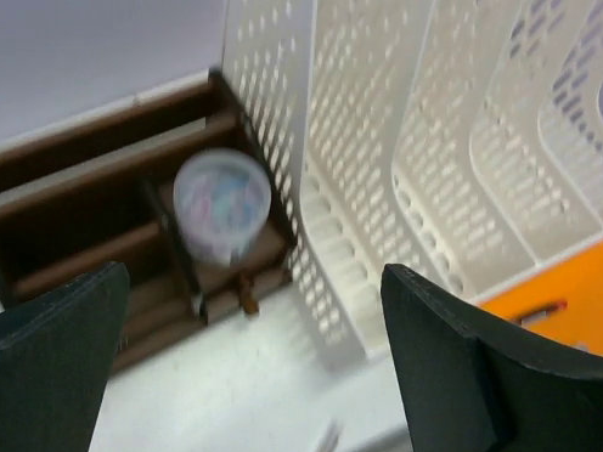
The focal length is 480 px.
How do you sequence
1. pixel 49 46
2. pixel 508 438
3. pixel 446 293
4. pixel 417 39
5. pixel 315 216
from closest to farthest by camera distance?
pixel 508 438, pixel 446 293, pixel 417 39, pixel 49 46, pixel 315 216

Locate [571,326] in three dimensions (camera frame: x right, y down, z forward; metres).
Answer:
(0.253, 0.094, 0.460)

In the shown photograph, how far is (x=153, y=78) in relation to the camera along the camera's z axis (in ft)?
1.503

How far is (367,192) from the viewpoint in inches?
15.90

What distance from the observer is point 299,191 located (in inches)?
12.72

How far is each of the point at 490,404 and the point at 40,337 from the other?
0.278ft

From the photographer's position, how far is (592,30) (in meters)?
0.426

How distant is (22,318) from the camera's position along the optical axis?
93 mm

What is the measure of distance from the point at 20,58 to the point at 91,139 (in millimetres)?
128

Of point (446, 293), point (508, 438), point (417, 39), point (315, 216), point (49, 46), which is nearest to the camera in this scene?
point (508, 438)

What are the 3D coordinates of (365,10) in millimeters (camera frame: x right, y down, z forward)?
(43, -148, 325)

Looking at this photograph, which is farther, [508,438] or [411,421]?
[411,421]

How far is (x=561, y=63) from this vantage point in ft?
1.281

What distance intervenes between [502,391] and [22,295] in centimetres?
27.4

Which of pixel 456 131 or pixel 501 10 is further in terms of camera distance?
pixel 456 131

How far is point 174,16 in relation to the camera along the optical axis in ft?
1.342

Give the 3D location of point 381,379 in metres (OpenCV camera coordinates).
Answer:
(0.066, 0.128, 0.401)

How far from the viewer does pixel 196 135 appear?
0.309 m

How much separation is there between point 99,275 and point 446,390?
0.300ft

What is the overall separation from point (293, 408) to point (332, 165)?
0.701 feet

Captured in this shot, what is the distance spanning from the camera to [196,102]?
1.063ft

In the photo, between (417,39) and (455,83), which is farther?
(455,83)

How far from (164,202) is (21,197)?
8.5 cm
